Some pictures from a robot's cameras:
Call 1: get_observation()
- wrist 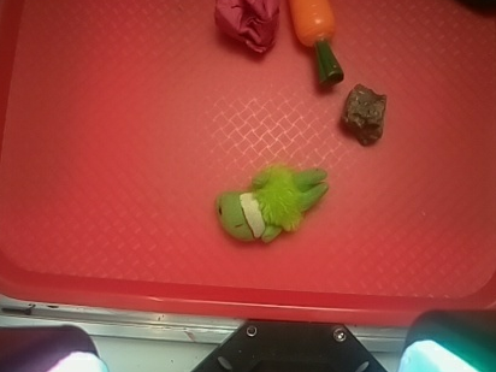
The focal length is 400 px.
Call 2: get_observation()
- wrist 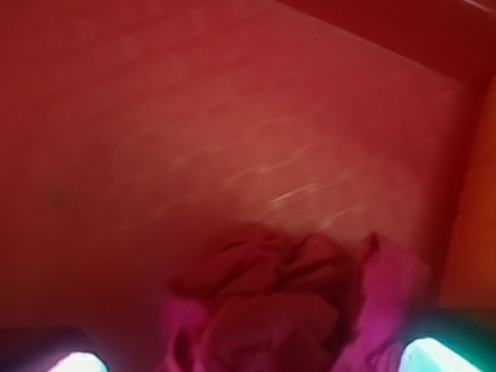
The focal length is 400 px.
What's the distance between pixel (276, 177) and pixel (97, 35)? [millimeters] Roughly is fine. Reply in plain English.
Around 53mm, point to point.
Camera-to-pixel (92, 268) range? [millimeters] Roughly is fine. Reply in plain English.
86mm.
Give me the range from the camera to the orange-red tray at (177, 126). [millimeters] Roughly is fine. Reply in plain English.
It's 90mm away.
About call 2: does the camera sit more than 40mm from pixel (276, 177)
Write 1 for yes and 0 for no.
1
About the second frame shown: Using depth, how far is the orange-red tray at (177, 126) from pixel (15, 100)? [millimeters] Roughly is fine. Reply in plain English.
Roughly 38mm in a straight line.
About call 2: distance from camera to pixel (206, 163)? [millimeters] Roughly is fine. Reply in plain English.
90mm.
